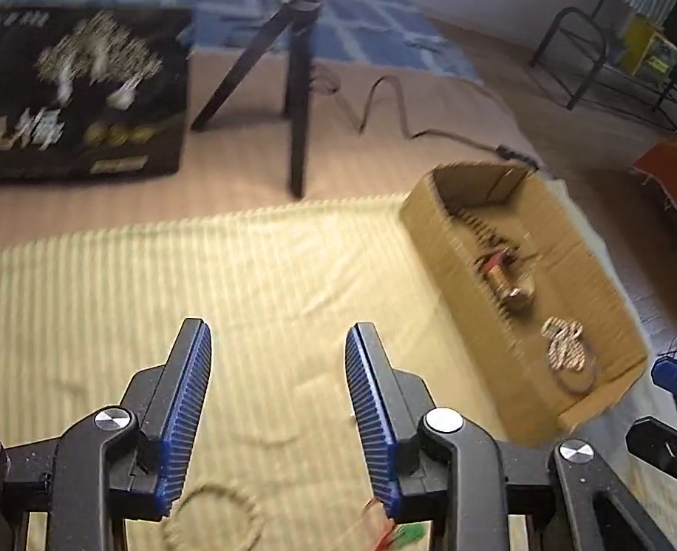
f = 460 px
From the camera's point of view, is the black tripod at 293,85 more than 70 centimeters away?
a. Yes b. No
b
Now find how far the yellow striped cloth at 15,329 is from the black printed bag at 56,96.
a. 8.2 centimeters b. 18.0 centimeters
b
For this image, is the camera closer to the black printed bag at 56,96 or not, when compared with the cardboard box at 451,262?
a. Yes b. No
a
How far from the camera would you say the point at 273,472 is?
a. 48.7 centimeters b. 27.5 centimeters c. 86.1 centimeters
b
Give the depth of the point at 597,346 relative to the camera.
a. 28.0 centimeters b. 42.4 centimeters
b
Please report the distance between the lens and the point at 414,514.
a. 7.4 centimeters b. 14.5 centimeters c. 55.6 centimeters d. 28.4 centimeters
a
